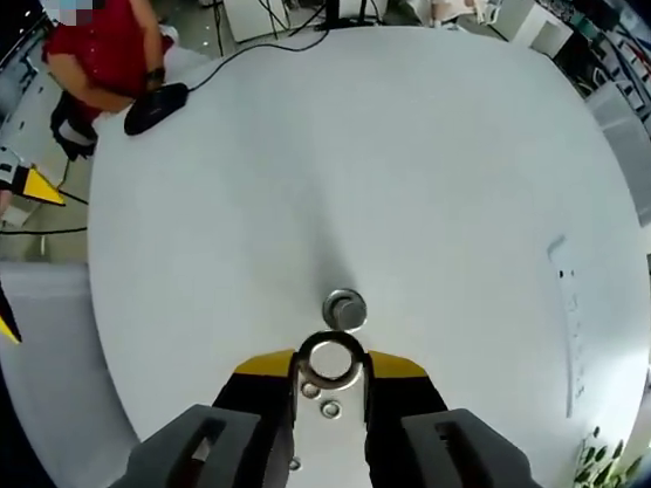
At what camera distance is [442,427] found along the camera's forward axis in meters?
0.047

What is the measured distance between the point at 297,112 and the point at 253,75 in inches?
4.19

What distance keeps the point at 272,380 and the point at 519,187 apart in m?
0.336

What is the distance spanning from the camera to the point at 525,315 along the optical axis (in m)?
0.208

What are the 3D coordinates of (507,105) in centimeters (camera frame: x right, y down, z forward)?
(29.6, -22.4, 27.4)

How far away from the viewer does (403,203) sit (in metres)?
0.233

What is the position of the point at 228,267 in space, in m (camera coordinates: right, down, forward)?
(-0.090, 0.022, 0.219)

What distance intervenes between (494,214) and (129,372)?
45.7cm

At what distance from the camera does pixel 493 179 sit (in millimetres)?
242

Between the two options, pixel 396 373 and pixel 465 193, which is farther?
pixel 465 193

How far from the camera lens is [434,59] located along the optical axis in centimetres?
29.0

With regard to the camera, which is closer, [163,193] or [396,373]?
[396,373]

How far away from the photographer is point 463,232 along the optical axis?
0.227 meters

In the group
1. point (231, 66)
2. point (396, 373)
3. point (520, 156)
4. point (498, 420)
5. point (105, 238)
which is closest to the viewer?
point (396, 373)

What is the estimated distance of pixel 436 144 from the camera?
0.818ft

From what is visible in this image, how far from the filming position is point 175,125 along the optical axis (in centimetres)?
25.7

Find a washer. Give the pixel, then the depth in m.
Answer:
(333, 357), 0.202 m

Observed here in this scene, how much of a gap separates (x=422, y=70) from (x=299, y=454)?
0.502m
